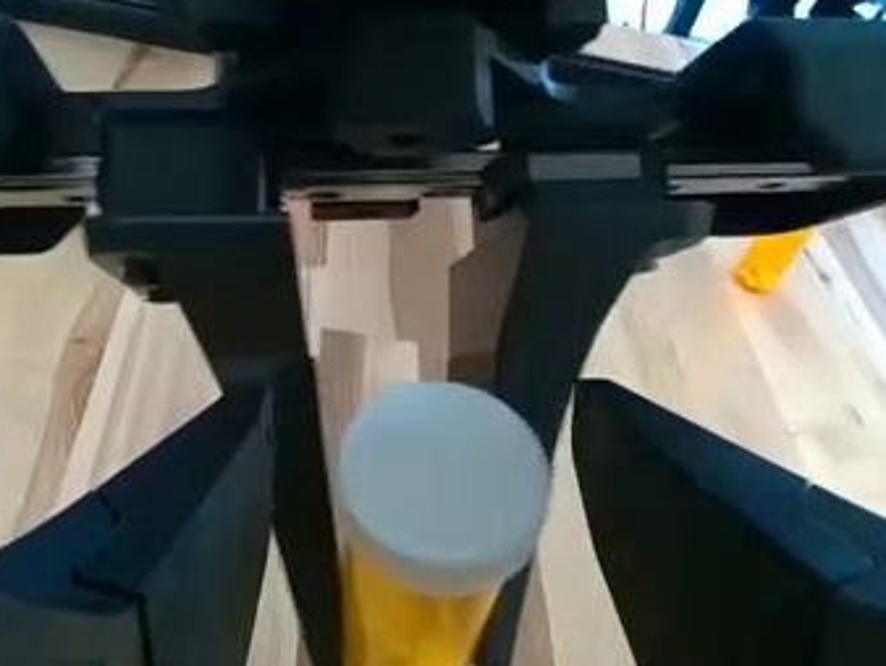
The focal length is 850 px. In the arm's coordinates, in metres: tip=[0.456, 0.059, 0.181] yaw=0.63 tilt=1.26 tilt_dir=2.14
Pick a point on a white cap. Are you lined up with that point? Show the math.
White cap: pixel (436, 473)
Spot straight below the gripper: (431, 435)
Gap right in the image ≈ 0.001 m
Gap up in the image ≈ -0.006 m
Image right, in the arm's axes = (cos(yaw), sin(yaw)) = (cos(0.63), sin(0.63)) = (0.808, 0.589)
Image up, in the arm's axes = (-sin(yaw), cos(yaw)) = (-0.589, 0.808)
Move = gap right × image right + gap up × image up = 0.001 × (0.808, 0.589) + (-0.006) × (-0.589, 0.808) = (0.004, -0.004) m
New position = tip + move = (0.456, 0.059) + (0.004, -0.004) = (0.460, 0.055) m
Length of the move = √(0.004² + (-0.004)²) = 0.006 m
Lined up (within 0.02 m)? 0.006 < 0.02, so yes
